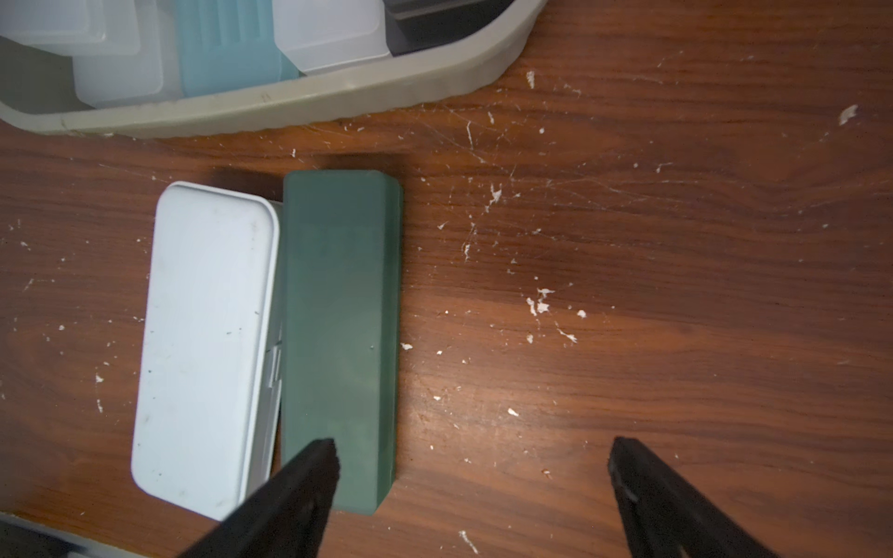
Prompt: Tell the distance of the fingers tips to the dark green case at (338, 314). I need it in cm.
Response: approx. 12.5 cm

